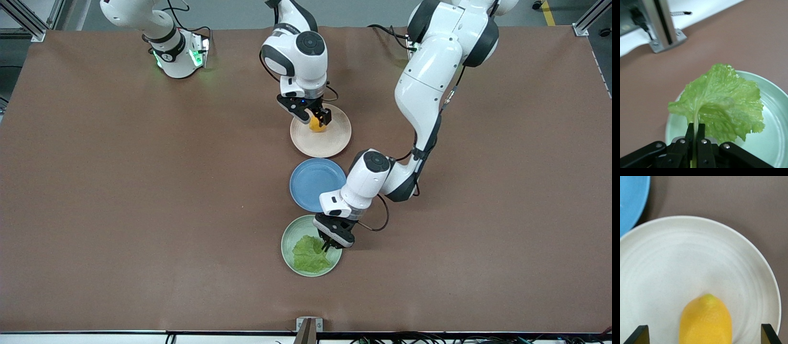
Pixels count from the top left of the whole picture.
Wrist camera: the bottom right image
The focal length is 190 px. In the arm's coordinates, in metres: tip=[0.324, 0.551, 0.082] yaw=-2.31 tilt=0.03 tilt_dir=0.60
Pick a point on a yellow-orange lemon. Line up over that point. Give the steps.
Yellow-orange lemon: at (705, 334)
Spot straight below the gripper: (708, 311)
Error right in the picture ≈ -0.002 m
Error up in the picture ≈ -0.021 m
Picture right, in the arm's axes = (cos(yaw), sin(yaw)) = (cos(-2.31), sin(-2.31)) = (-0.674, -0.739)
Picture up, in the arm's axes = (-sin(yaw), cos(yaw)) = (0.739, -0.674)
Move = error right × picture right + error up × picture up = -0.002 × (-0.674, -0.739) + (-0.021) × (0.739, -0.674) = (-0.014, 0.016) m
New position = tip + move = (0.324, 0.551) + (-0.014, 0.016) = (0.310, 0.567) m
Length of the move = √((-0.014)² + 0.016²) = 0.021 m
Lined up to begin with (within 0.02 m)? 0.021 ≥ 0.02, so no
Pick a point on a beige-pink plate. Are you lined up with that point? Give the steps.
Beige-pink plate: at (658, 273)
Spot straight below the gripper: (708, 311)
Error right in the picture ≈ -0.064 m
Error up in the picture ≈ 0.034 m
Picture right, in the arm's axes = (cos(yaw), sin(yaw)) = (cos(-2.31), sin(-2.31)) = (-0.674, -0.739)
Picture up, in the arm's axes = (-sin(yaw), cos(yaw)) = (0.739, -0.674)
Move = error right × picture right + error up × picture up = -0.064 × (-0.674, -0.739) + 0.034 × (0.739, -0.674) = (0.068, 0.024) m
New position = tip + move = (0.324, 0.551) + (0.068, 0.024) = (0.392, 0.575) m
Length of the move = √(0.068² + 0.024²) = 0.072 m
Lined up (within 0.02 m)? 0.072 ≥ 0.02, so no
